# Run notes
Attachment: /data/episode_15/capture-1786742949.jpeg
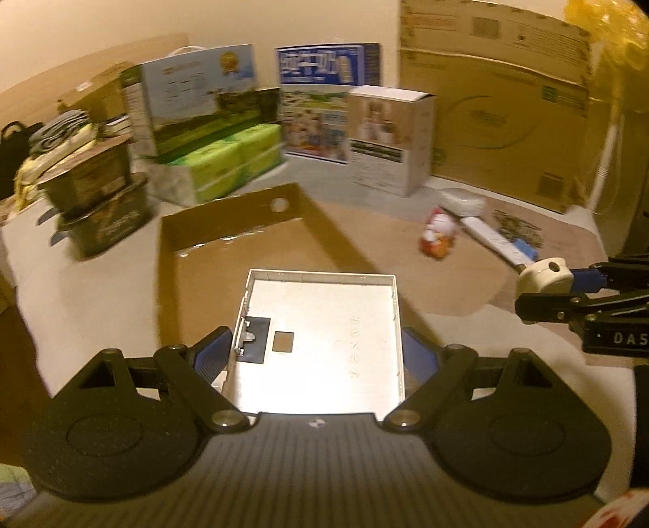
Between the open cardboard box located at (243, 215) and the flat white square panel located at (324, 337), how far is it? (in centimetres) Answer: 32.8 centimetres
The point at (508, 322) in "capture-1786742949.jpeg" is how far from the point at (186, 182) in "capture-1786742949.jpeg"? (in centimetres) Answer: 54.4 centimetres
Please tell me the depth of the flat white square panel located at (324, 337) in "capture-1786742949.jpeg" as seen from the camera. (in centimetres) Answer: 15.4 centimetres
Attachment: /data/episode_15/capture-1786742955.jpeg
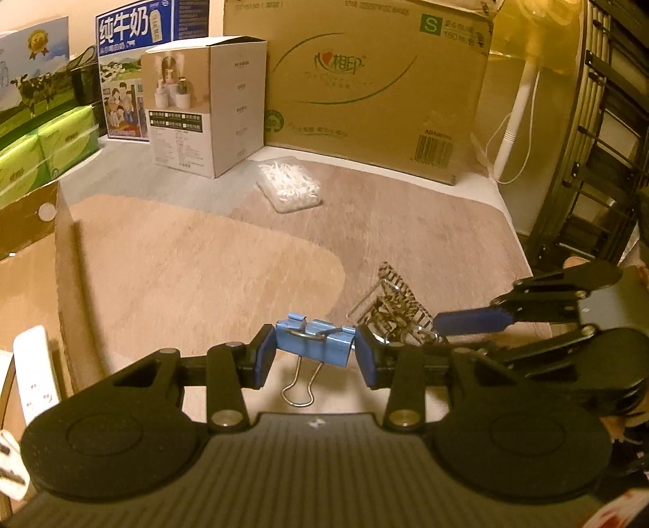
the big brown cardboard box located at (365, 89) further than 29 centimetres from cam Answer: yes
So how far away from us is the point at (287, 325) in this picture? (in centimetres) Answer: 15.1 centimetres
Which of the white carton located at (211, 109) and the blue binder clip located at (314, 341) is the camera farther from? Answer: the white carton
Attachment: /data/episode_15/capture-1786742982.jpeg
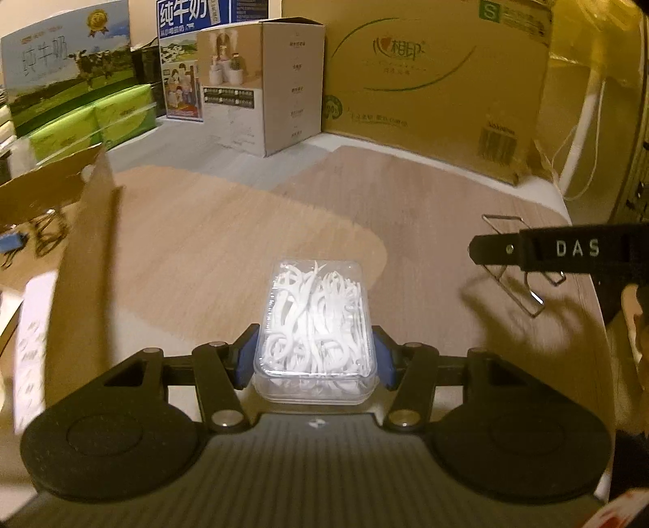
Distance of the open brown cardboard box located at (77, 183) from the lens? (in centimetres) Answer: 28.1 centimetres
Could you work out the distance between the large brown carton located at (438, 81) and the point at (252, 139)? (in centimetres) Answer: 26.1 centimetres
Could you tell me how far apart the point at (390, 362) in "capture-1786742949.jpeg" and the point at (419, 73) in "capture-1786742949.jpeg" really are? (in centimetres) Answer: 57.2 centimetres
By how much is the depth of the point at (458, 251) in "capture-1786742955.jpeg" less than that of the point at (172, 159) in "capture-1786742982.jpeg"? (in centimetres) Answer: 6.2 centimetres
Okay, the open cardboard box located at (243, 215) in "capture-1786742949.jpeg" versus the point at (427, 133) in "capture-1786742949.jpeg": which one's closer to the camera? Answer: the open cardboard box located at (243, 215) in "capture-1786742949.jpeg"
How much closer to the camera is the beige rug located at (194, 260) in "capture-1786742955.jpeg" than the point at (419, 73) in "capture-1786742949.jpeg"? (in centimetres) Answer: 23.0 centimetres
